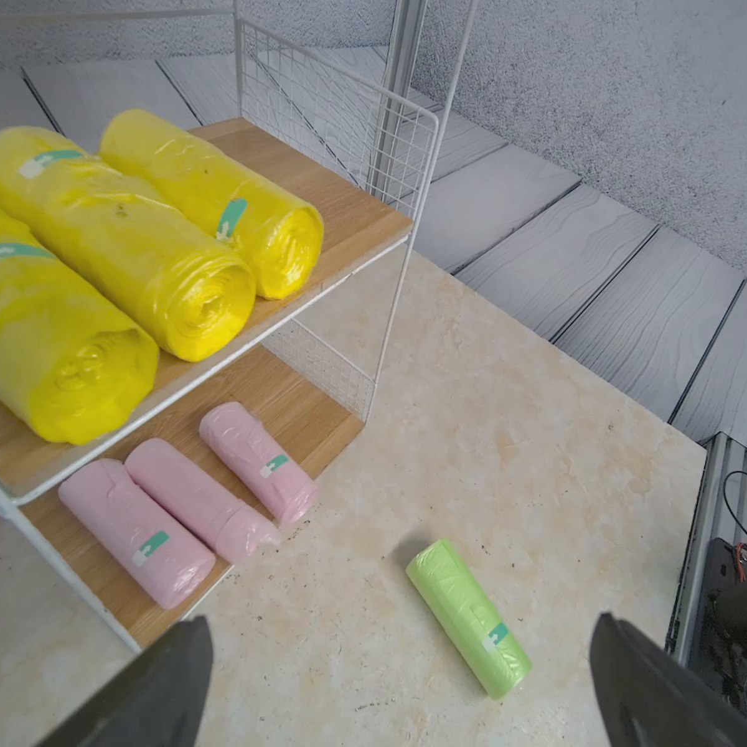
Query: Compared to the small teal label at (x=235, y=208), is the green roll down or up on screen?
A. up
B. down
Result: B
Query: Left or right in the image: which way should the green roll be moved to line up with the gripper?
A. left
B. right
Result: A
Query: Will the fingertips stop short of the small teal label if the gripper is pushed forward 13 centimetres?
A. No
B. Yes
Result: B
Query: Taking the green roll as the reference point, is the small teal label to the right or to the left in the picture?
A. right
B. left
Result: B
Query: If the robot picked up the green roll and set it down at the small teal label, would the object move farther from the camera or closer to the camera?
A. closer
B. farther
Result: A
